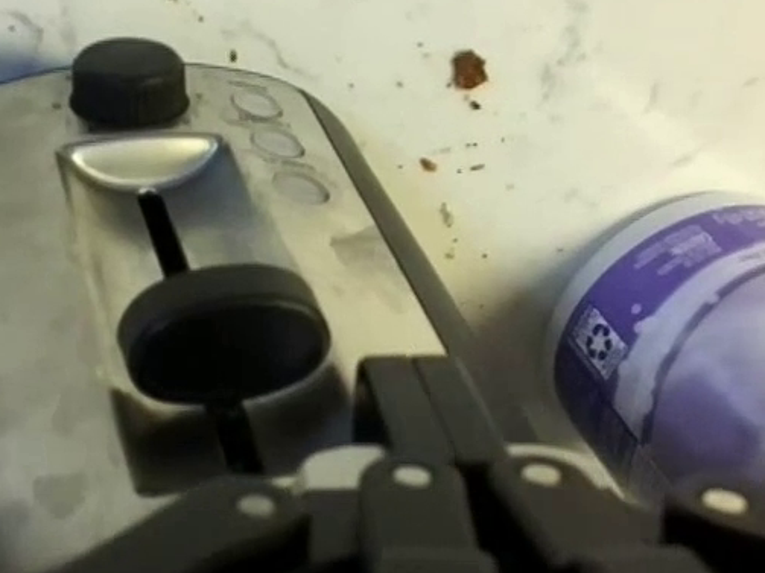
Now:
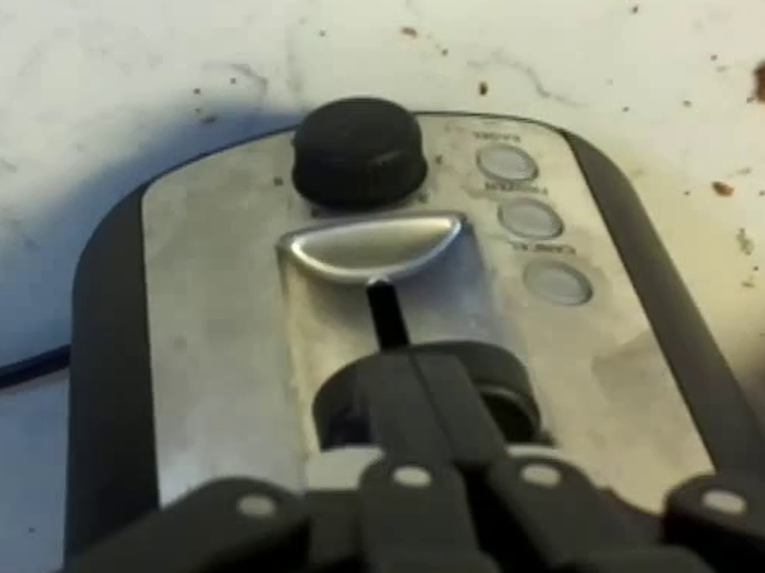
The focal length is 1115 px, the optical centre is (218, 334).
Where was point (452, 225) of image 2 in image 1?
[211, 144]
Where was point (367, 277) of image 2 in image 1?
[138, 186]
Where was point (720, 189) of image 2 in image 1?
[426, 165]
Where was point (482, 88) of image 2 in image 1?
[232, 55]
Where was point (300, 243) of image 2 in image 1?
[78, 154]
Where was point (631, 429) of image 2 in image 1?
[363, 288]
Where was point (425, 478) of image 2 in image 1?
on the gripper
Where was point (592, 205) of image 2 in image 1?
[328, 144]
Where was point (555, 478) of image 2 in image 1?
on the gripper
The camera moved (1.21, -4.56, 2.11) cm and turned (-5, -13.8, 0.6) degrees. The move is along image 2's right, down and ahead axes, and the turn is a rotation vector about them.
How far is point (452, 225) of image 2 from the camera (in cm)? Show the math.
Same point in image 1: (211, 144)
Lens distortion: small
With the camera's turn undone = (211, 144) rotated by (5, 13.8, -0.6) degrees = (485, 33)
Shift in y = 33 - 225 = -192 px
Pixels from centre = 33 - 334 = -301 px
Depth = (focal length * move down - pixels from centre * move ahead) / shift = (1115 * (-4.56) - (-301) * 2.11) / (-192) = (-5084.4 - (-635.11)) / (-192) = -4449.29 / (-192) = 23.2 cm
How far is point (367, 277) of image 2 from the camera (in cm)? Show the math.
Same point in image 1: (138, 186)
Lens distortion: small
With the camera's turn undone = (138, 186) rotated by (5, 13.8, -0.6) degrees = (407, 82)
Shift in y = 82 - 277 = -195 px
Pixels from centre = 82 - 334 = -252 px
Depth = (focal length * move down - pixels from centre * move ahead) / shift = (1115 * (-4.56) - (-252) * 2.11) / (-195) = (-5084.4 - (-531.72)) / (-195) = -4552.68 / (-195) = 23.3 cm
